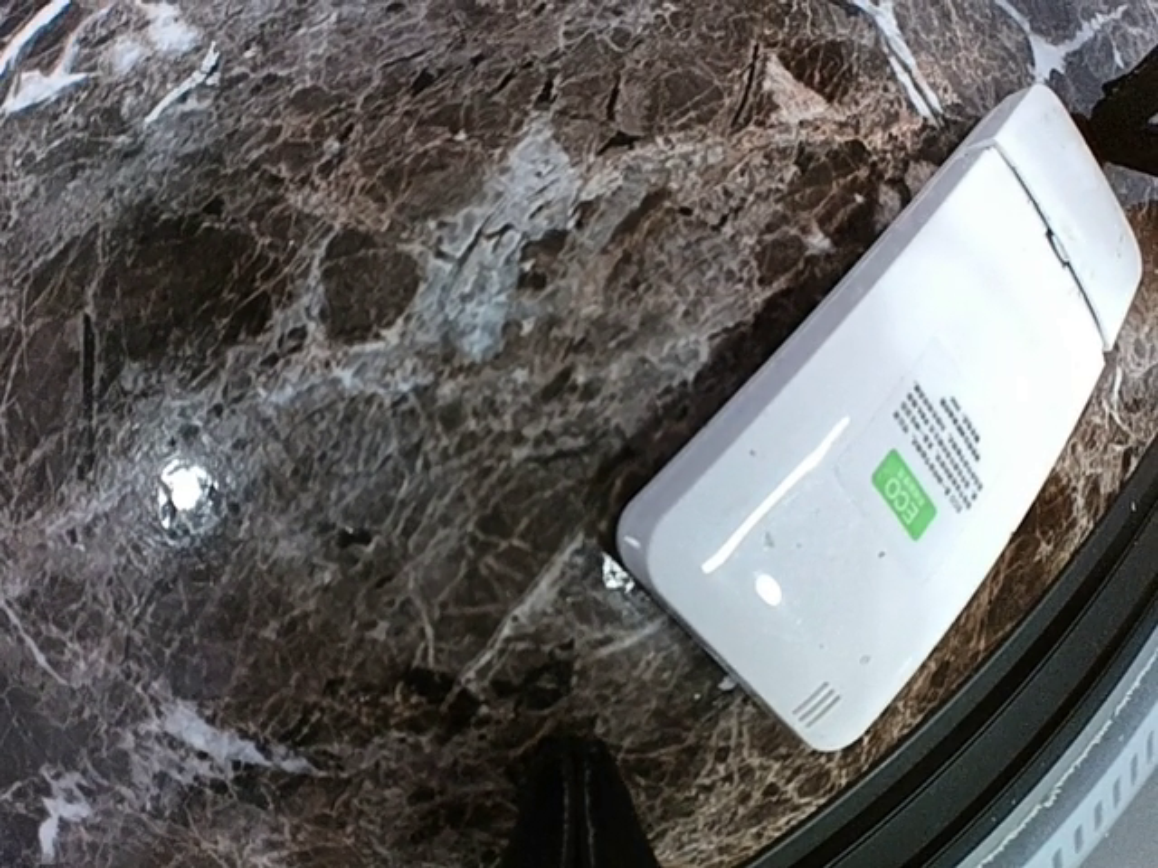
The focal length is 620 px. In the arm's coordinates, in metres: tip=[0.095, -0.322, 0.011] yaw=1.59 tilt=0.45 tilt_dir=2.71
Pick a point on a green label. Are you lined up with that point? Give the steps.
Green label: at (894, 480)
Going straight down, the gripper lands at: (575, 756)
Error right in the image ~ 0.046 m
Error up in the image ~ 0.047 m
Image right, in the arm's axes = (cos(yaw), sin(yaw)) = (cos(1.59), sin(1.59)) = (-0.019, 1.000)
Image up, in the arm's axes = (-sin(yaw), cos(yaw)) = (-1.000, -0.019)
Move = error right * image right + error up * image up = 0.046 * (-0.019, 1.000) + 0.047 * (-1.000, -0.019) = (-0.048, 0.045) m
Target = tip + move = (0.095, -0.322) + (-0.048, 0.045) = (0.047, -0.277) m
Length of the move = sqrt((-0.048)**2 + 0.045**2) = 0.066 m
Lined up (within 0.02 m)? 0.066 >= 0.02, so no
